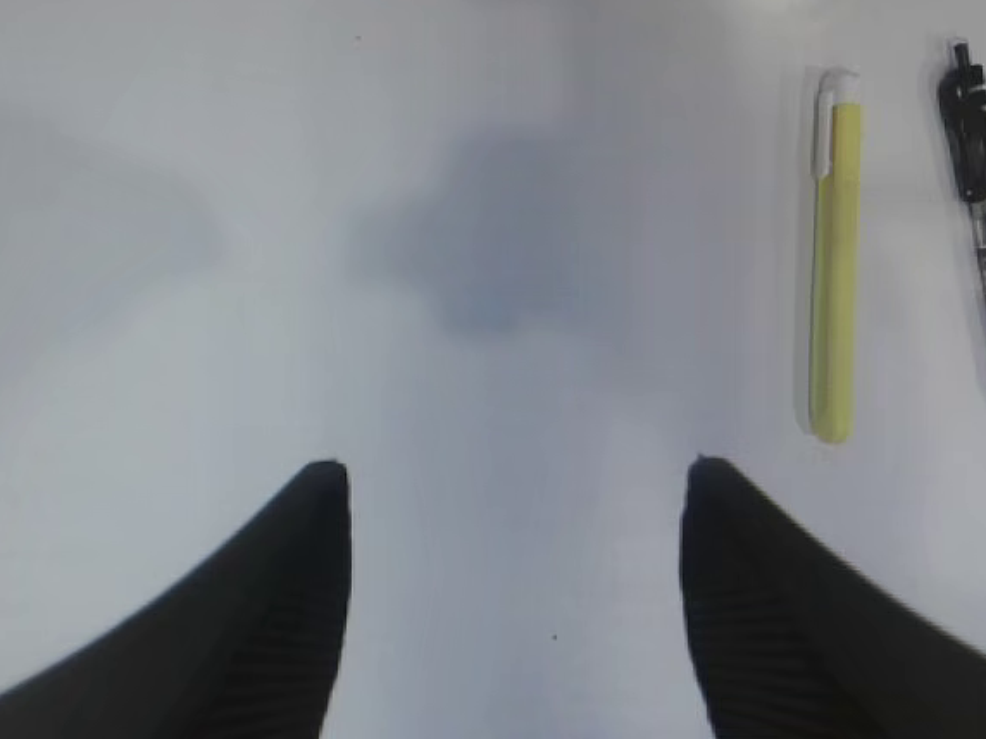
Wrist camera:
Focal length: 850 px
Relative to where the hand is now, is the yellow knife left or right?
right
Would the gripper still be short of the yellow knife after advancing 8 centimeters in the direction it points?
yes
